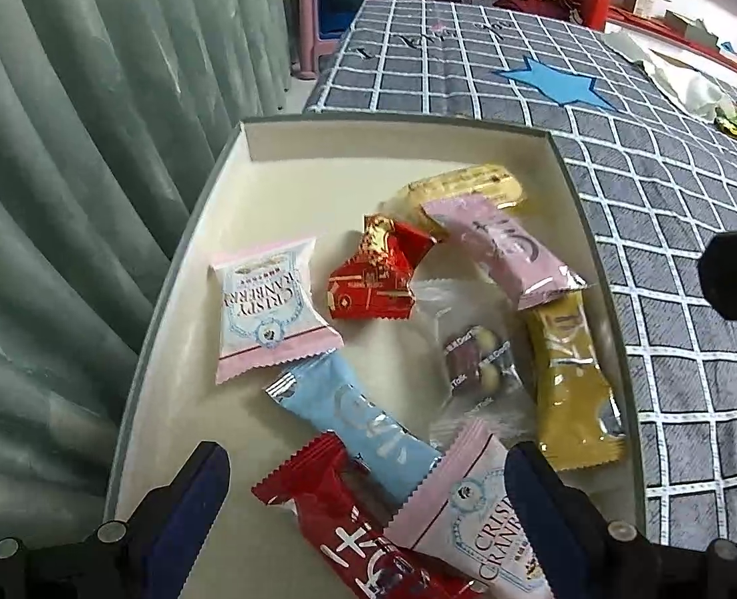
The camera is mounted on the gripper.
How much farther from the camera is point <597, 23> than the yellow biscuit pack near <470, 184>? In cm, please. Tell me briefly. 83.3 centimetres farther.
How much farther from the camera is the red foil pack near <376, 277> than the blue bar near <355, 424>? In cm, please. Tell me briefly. 2.9 centimetres farther.
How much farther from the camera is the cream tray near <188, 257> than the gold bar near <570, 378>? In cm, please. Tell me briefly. 4.4 centimetres farther.
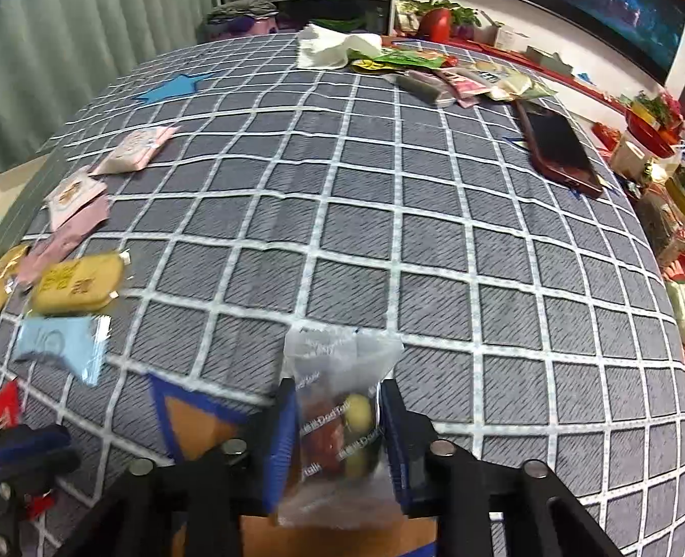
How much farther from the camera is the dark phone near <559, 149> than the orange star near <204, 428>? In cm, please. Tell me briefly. 12.1 centimetres farther.
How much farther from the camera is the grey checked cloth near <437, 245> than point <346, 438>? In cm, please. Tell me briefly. 5.8 centimetres farther.
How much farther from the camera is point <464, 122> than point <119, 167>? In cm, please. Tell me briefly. 4.9 centimetres farther.
